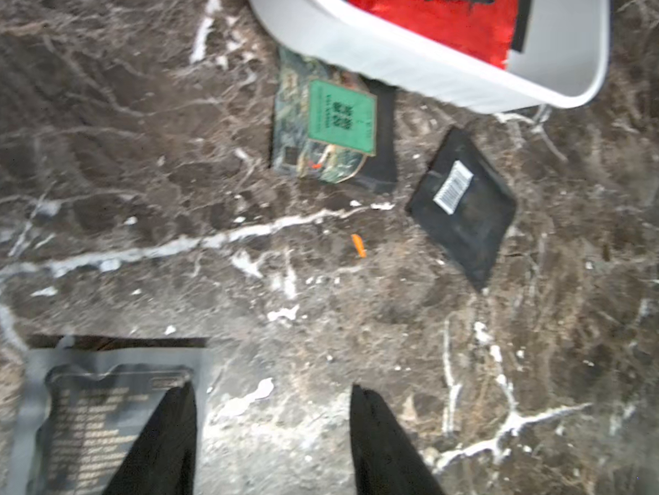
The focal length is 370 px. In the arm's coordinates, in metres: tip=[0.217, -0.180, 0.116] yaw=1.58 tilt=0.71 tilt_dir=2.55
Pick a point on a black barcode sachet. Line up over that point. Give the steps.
Black barcode sachet: pixel (463, 206)
Spot straight below the gripper: (194, 324)
Error right in the picture ~ 0.189 m
Error up in the picture ~ 0.060 m
Picture right, in the arm's axes = (cos(yaw), sin(yaw)) = (cos(1.58), sin(1.58)) = (-0.009, 1.000)
Picture up, in the arm's axes = (-sin(yaw), cos(yaw)) = (-1.000, -0.009)
Move = error right * picture right + error up * picture up = 0.189 * (-0.009, 1.000) + 0.060 * (-1.000, -0.009) = (-0.062, 0.188) m
Goal = tip + move = (0.217, -0.180) + (-0.062, 0.188) = (0.155, 0.008) m
Length of the move = sqrt((-0.062)**2 + 0.188**2) = 0.198 m
Lined up before moving (within 0.02 m)? 0.198 >= 0.02, so no
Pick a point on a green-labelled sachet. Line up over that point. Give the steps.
Green-labelled sachet: pixel (336, 118)
Spot straight below the gripper: (194, 324)
Error right in the picture ~ 0.080 m
Error up in the picture ~ 0.106 m
Picture right, in the arm's axes = (cos(yaw), sin(yaw)) = (cos(1.58), sin(1.58)) = (-0.009, 1.000)
Picture up, in the arm's axes = (-sin(yaw), cos(yaw)) = (-1.000, -0.009)
Move = error right * picture right + error up * picture up = 0.080 * (-0.009, 1.000) + 0.106 * (-1.000, -0.009) = (-0.107, 0.079) m
Goal = tip + move = (0.217, -0.180) + (-0.107, 0.079) = (0.110, -0.101) m
Length of the move = sqrt((-0.107)**2 + 0.079**2) = 0.133 m
Lined up before moving (within 0.02 m)? 0.133 >= 0.02, so no
